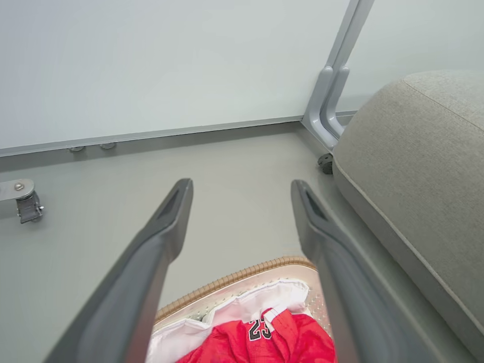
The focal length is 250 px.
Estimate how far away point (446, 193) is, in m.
0.37
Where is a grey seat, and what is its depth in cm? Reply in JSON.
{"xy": [446, 152], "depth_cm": 37.2}
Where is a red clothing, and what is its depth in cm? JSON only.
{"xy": [291, 341], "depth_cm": 33.4}
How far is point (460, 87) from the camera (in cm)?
40.5
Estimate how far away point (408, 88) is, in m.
0.44
